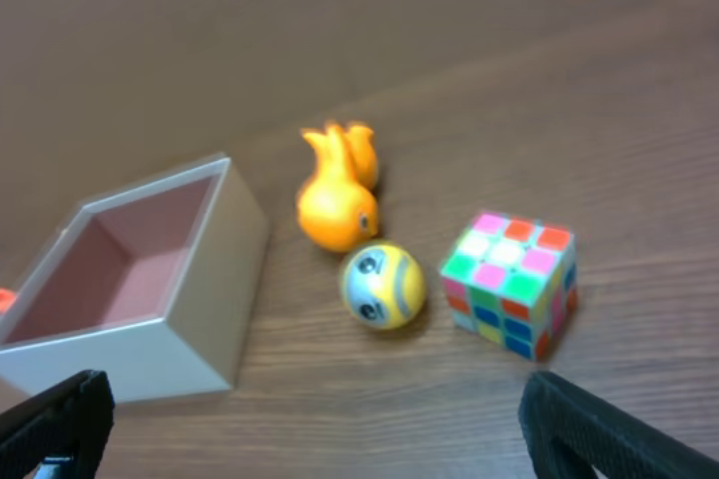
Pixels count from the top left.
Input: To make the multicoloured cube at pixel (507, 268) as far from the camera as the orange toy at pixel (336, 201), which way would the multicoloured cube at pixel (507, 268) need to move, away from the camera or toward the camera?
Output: Away from the camera.
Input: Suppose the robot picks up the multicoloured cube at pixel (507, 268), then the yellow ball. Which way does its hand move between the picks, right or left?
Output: Left.
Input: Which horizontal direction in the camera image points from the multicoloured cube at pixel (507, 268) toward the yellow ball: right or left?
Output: Left.
